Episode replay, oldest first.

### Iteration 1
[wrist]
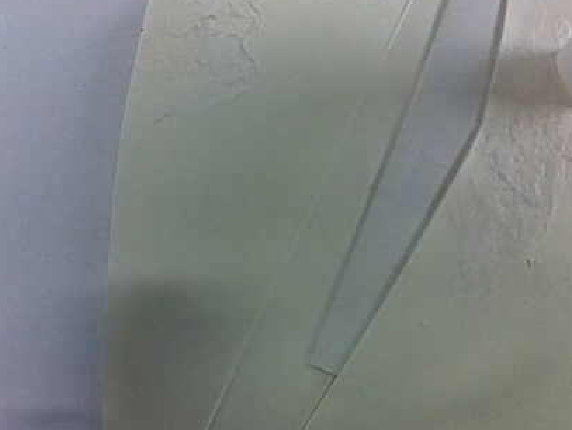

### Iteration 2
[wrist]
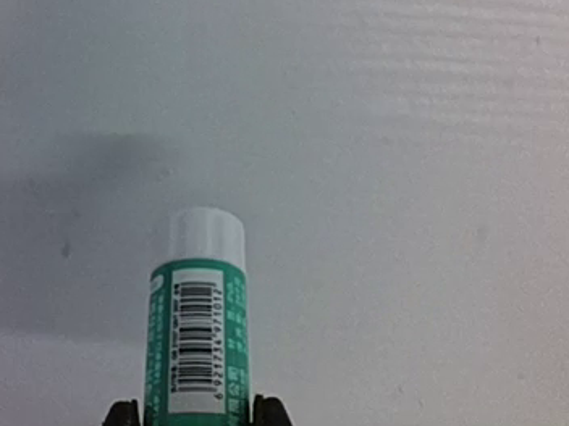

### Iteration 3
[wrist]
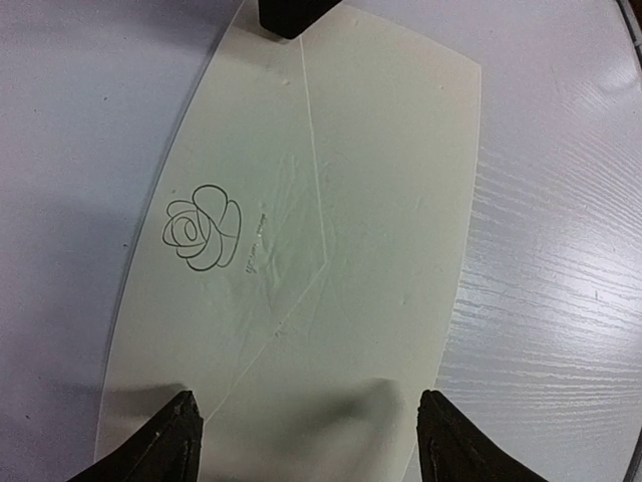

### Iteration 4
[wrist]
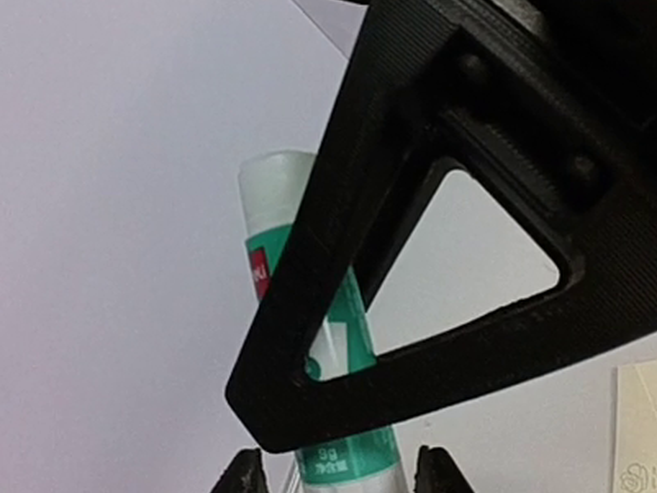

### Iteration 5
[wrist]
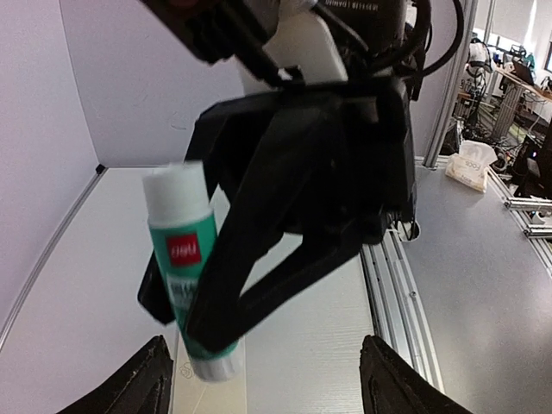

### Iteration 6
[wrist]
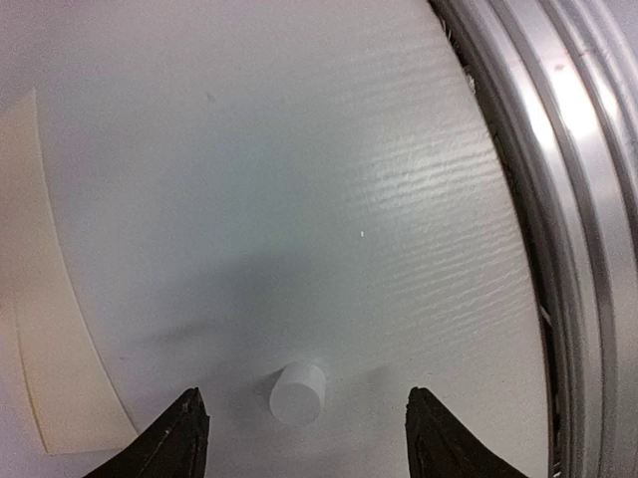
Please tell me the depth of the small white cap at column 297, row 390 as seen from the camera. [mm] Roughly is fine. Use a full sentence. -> The range from the camera to the small white cap at column 297, row 390 is 113 mm.
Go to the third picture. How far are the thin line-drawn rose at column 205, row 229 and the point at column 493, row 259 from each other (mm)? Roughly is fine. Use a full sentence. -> The estimated distance from the point at column 493, row 259 to the thin line-drawn rose at column 205, row 229 is 105 mm.
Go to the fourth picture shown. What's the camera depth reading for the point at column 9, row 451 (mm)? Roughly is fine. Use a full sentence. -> The camera depth at the point at column 9, row 451 is 475 mm.
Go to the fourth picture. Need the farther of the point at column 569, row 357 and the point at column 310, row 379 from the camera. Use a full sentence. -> Comparing the point at column 569, row 357 with the point at column 310, row 379, the object at greater depth is the point at column 310, row 379.
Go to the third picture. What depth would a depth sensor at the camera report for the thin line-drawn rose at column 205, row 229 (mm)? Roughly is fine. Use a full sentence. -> The z-distance from the camera to the thin line-drawn rose at column 205, row 229 is 102 mm.
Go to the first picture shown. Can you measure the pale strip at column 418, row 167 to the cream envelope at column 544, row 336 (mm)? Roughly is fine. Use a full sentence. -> distance from the pale strip at column 418, row 167 to the cream envelope at column 544, row 336 is roughly 48 mm
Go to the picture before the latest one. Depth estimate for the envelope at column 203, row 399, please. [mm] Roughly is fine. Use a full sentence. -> The camera's distance to the envelope at column 203, row 399 comes out to 362 mm.
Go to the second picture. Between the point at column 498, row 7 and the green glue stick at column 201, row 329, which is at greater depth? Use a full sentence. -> As for the point at column 498, row 7 and the green glue stick at column 201, row 329, the farther away is the point at column 498, row 7.
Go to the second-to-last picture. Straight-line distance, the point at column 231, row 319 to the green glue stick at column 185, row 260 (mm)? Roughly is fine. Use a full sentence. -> The distance from the point at column 231, row 319 to the green glue stick at column 185, row 260 is 22 mm.
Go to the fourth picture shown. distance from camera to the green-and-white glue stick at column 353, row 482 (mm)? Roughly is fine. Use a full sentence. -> The green-and-white glue stick at column 353, row 482 lies at roughly 93 mm from the camera.
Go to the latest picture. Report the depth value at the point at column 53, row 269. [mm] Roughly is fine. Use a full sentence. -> The point at column 53, row 269 sits 138 mm from the camera.
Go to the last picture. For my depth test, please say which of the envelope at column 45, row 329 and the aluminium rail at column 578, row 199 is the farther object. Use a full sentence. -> Depth comparison of the envelope at column 45, row 329 and the aluminium rail at column 578, row 199: the farther is the envelope.
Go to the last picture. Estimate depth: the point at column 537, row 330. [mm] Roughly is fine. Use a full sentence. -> From the lens, the point at column 537, row 330 is about 117 mm away.
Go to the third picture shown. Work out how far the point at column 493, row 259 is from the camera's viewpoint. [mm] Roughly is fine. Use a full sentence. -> The distance between the lens and the point at column 493, row 259 is 119 mm.
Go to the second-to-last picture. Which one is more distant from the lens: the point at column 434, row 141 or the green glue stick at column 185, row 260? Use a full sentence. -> From the camera's viewpoint, the farther of the point at column 434, row 141 and the green glue stick at column 185, row 260 is the point at column 434, row 141.
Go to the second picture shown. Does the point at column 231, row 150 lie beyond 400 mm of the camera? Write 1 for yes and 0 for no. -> 0
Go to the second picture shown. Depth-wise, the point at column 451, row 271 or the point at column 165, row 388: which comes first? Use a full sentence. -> In the comparison between the point at column 451, row 271 and the point at column 165, row 388, the closer to the camera is the point at column 165, row 388.
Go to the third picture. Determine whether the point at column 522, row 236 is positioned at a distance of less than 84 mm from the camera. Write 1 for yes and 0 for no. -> 0
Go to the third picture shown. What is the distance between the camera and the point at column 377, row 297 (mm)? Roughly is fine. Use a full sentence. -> In camera coordinates, the point at column 377, row 297 has a depth of 109 mm.
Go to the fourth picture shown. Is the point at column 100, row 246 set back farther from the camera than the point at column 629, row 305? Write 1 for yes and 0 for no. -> 1
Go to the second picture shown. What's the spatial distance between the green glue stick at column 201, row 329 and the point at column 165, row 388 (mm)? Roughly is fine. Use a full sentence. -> The Euclidean distance from the green glue stick at column 201, row 329 to the point at column 165, row 388 measures 12 mm.
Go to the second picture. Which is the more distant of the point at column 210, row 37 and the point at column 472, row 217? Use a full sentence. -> Comparing the point at column 472, row 217 and the point at column 210, row 37, the more distant object is the point at column 472, row 217.
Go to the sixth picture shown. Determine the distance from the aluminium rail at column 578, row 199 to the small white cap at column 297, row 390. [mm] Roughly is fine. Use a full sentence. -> Measured in 3D, the distance from the aluminium rail at column 578, row 199 to the small white cap at column 297, row 390 is 132 mm.
